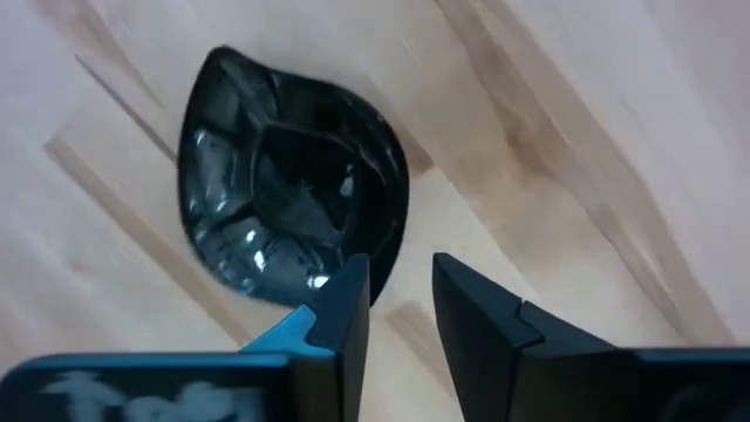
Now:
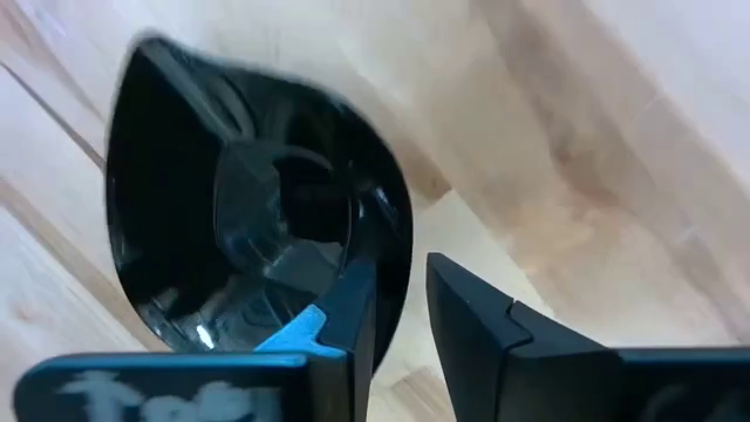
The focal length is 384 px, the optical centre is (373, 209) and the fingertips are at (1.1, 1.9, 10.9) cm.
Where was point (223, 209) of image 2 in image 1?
[258, 174]
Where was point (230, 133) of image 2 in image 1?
[268, 118]
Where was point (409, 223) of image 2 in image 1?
[406, 189]
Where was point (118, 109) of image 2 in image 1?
[191, 101]
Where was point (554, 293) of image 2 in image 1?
[509, 244]
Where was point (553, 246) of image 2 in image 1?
[507, 208]
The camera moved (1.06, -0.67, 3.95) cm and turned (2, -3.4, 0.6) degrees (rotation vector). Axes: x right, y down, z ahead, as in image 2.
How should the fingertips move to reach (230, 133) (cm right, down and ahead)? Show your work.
Match in image 1: (268, 118)
Lens distortion: small
Without the rotation = (268, 118) rotated by (-2, 3.4, -0.6) degrees = (292, 134)
Shift in x = 292 - 230 = 62 px
Pixels from centre = 292 - 373 = -81 px
Depth = (focal length * move right - pixels from centre * move ahead) / shift = (384 * 1.06 - (-81) * 3.95) / 62 = (407.04 - (-319.95)) / 62 = 726.99 / 62 = 11.7 cm
Right of the camera = (x - centre x) * depth / focal length = (230 - 373) * 11.7 / 384 = -4.4 cm
Down from the camera = (y - centre y) * depth / focal length = (133 - 209) * 11.7 / 384 = -2.3 cm
Offset = (right, down, depth) - fingertips = (-4.4, -2.3, 11.7) - (1.1, 1.9, 10.9) = (-5.5, -4.2, 0.8) cm
Is that point where the fingertips would close? no
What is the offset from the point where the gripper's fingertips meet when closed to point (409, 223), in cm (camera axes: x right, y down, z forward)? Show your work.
Match in image 1: (406, 189)
Lens distortion: small
Without the rotation = (406, 189) rotated by (-2, 3.4, -0.6) degrees = (429, 202)
Shift in y = 202 - 223 = -21 px
Pixels from centre = 202 - 209 = -7 px
Depth = (focal length * move down - pixels from centre * move ahead) / shift = (384 * (-0.67) - (-7) * 3.95) / (-21) = (-257.28 - (-27.65)) / (-21) = -229.63 / (-21) = 10.9 cm
Right of the camera = (x - centre x) * depth / focal length = (409 - 373) * 10.9 / 384 = 1.0 cm
Down from the camera = (y - centre y) * depth / focal length = (223 - 209) * 10.9 / 384 = 0.4 cm
Offset = (right, down, depth) - fingertips = (1.0, 0.4, 10.9) - (1.1, 1.9, 10.9) = (-0.1, -1.5, 0.0) cm
Is that point where the fingertips would close? maybe
